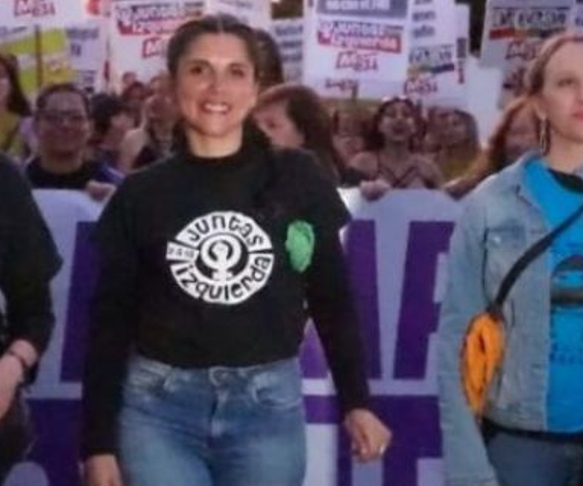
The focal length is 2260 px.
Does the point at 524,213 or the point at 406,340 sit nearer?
the point at 524,213

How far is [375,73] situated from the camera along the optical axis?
40.8ft

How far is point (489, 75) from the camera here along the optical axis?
15806mm

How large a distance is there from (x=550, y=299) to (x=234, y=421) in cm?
74

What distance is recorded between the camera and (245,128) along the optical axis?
16.1 ft

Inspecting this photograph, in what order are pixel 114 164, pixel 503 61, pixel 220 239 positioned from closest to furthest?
1. pixel 220 239
2. pixel 114 164
3. pixel 503 61

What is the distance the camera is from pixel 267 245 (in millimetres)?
4758

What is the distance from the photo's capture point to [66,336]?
21.6 feet

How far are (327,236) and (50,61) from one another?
8.84 metres

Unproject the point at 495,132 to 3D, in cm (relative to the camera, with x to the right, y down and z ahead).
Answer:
(58, -31, 643)

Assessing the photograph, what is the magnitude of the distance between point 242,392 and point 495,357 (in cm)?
58

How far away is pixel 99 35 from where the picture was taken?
1590cm

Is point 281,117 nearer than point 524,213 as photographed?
No

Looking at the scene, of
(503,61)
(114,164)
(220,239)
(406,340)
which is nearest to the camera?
(220,239)

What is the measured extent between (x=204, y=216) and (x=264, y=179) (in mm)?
174

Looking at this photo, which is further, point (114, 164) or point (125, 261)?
point (114, 164)

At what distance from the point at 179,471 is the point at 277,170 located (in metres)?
0.68

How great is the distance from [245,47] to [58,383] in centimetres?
199

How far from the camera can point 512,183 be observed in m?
5.01

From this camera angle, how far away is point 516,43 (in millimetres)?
14354

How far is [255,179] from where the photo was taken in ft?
15.8

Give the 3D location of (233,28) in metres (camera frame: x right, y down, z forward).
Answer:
(-0.13, -0.46, 4.88)

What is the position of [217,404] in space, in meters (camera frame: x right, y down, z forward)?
(-0.15, 0.34, 4.72)
